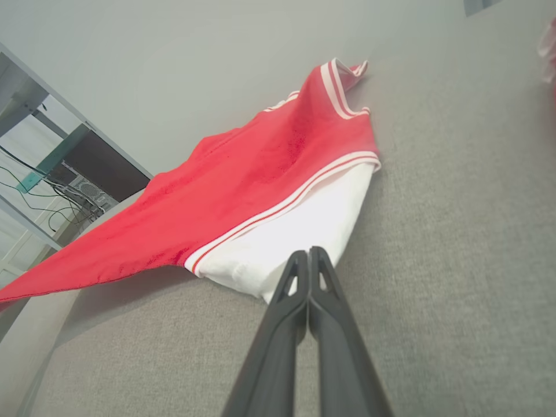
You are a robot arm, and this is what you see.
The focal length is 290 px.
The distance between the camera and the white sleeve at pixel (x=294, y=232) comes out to 170 mm.
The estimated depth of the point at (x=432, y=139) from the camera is 193 mm.
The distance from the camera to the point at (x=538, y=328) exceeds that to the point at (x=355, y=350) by 37 mm.
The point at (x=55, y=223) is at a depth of 2399 mm.
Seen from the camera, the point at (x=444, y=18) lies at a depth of 555 mm.
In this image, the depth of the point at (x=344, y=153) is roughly 207 mm.
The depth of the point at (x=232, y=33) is 662 mm.
